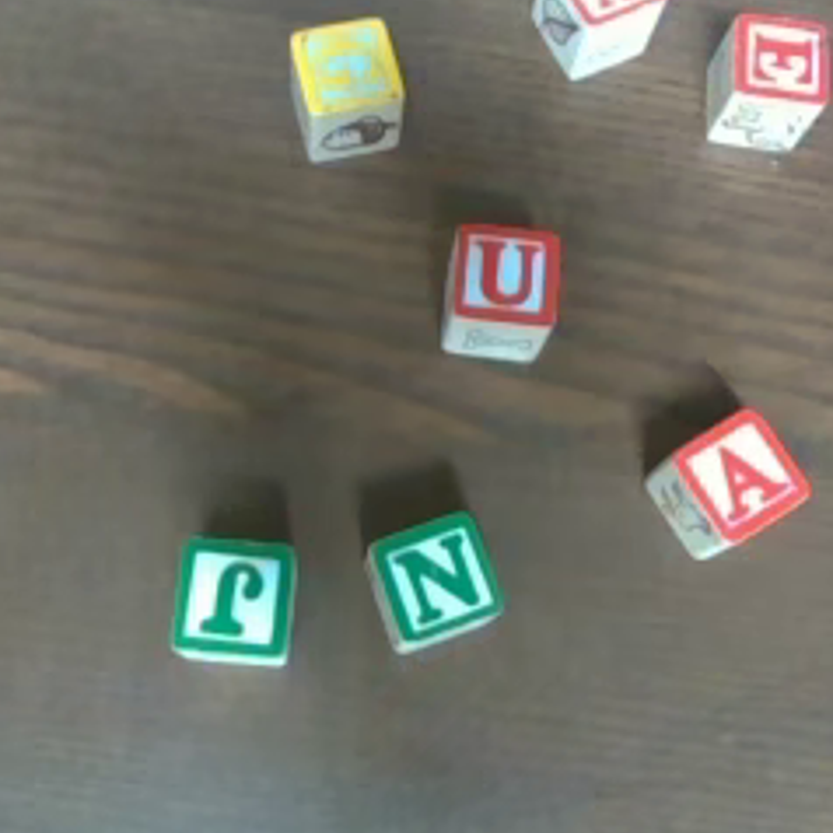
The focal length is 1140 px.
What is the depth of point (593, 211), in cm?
37.3
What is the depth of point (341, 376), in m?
0.352
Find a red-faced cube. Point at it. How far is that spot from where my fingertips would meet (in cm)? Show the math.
Where the fingertips would meet: at (367, 810), depth: about 9.5 cm
Red-faced cube: at (726, 488), depth: about 31.6 cm
Forward = object depth - fingertip depth = 31.6 - 9.5 = 22.1 cm
Right of the fingertips: about 9.7 cm
Down from the fingertips: about -1.1 cm
Total distance = sqrt(forward^2 + right^2 + down^2) = sqrt(22.1^2 + 9.7^2 + (-1.1)^2) = 24.2 cm
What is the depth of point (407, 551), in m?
0.306
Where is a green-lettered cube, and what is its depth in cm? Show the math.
Position in the image: (236, 579)
Opposite edges: (229, 659), (239, 540)
Apparent size = sqrt((239 - 229)^2 + (659 - 540)^2) = 119 px
Real size: about 3.1 cm
Depth = focal length * real size / apparent size = 1140 * 3.1 / 119 = 29.7 cm
